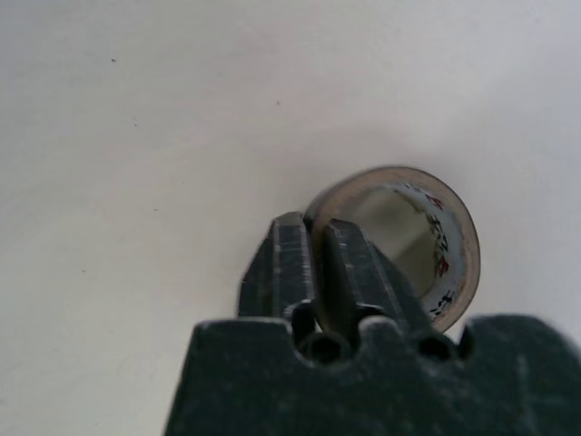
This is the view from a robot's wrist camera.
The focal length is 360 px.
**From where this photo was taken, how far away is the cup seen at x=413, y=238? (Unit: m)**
0.122 meters.

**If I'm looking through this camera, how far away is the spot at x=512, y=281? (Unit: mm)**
116 millimeters.

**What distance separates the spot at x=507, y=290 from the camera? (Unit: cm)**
11.5 centimeters.

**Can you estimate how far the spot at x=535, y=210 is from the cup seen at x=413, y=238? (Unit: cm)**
4.2 centimeters.

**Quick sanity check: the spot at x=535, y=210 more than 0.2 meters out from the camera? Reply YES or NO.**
NO.

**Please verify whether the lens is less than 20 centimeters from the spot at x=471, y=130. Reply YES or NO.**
YES.

